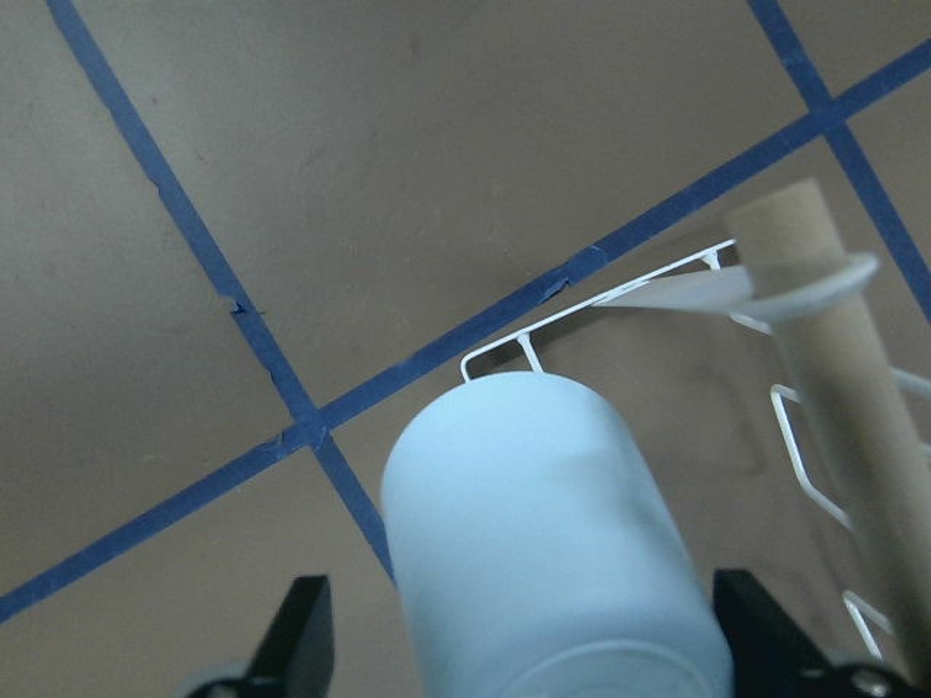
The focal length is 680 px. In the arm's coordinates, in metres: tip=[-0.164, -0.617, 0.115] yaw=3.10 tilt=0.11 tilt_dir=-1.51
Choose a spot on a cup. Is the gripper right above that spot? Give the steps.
Cup: pixel (554, 540)
Where the gripper would land: (518, 592)
Error right in the image ≈ 0.006 m
Error up in the image ≈ 0.021 m
Image right, in the arm's axes = (cos(yaw), sin(yaw)) = (cos(3.10), sin(3.10)) = (-0.999, 0.042)
Image up, in the arm's axes = (-sin(yaw), cos(yaw)) = (-0.042, -0.999)
Move = error right × image right + error up × image up = 0.006 × (-0.999, 0.042) + 0.021 × (-0.042, -0.999) = (-0.007, -0.021) m
Target = tip + move = (-0.164, -0.617) + (-0.007, -0.021) = (-0.171, -0.638) m
Length of the move = √((-0.007)² + (-0.021)²) = 0.022 m
Lined up (within 0.02 m)? 0.022 ≥ 0.02, so no
